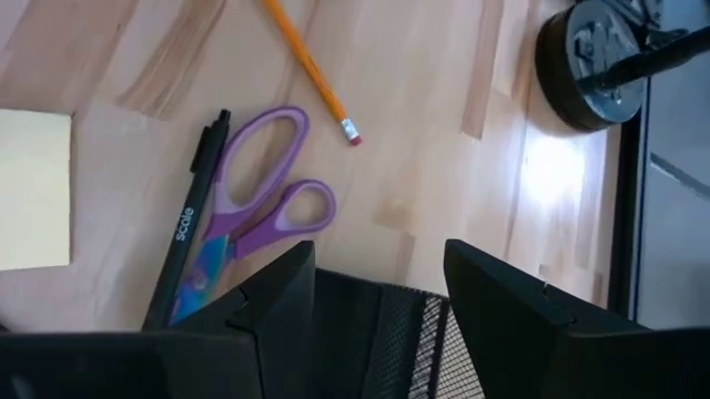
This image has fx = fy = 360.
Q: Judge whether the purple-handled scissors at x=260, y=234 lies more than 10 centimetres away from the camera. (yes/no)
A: Yes.
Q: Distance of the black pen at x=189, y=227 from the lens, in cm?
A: Roughly 20 centimetres.
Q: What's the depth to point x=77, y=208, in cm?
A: Roughly 19 centimetres.
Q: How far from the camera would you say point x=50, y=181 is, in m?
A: Roughly 0.18 metres.
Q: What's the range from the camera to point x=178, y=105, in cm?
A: Roughly 21 centimetres.
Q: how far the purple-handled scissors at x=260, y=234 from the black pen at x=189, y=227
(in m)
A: Roughly 0.04 metres.
